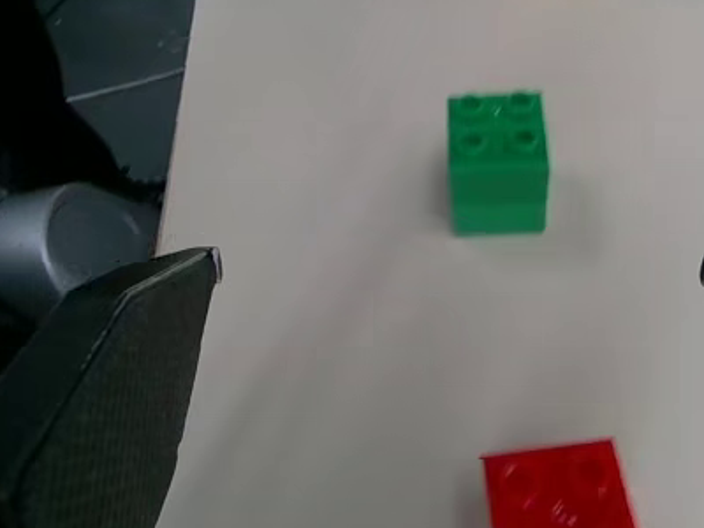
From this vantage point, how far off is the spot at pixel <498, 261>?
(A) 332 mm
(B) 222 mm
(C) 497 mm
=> (B)
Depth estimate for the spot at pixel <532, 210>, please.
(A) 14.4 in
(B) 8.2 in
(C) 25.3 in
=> (B)
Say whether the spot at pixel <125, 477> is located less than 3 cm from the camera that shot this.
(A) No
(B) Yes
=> (A)
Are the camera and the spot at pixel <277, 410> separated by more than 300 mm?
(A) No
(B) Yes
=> (A)
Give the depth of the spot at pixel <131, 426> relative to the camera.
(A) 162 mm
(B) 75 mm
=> (B)
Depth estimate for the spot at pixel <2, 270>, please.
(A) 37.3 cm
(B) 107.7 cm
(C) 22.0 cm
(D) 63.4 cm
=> (A)
